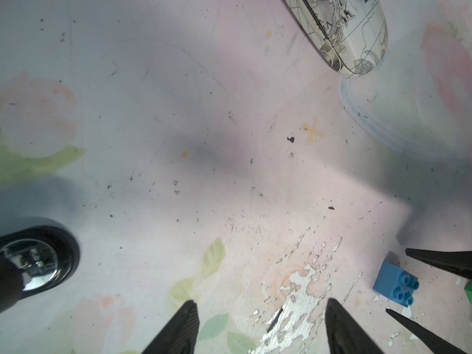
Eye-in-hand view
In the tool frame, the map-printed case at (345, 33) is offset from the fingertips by 6.4 centimeters right, 11.9 centimeters up and 12.0 centimeters forward.
